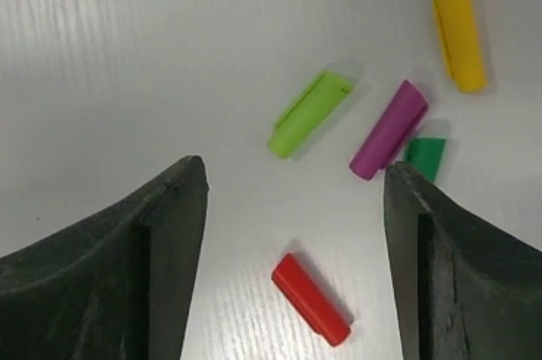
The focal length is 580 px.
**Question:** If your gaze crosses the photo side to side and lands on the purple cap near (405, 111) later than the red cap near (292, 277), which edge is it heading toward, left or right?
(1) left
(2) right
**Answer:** 2

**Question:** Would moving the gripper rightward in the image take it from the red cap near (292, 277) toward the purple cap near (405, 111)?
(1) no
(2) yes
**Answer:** 2

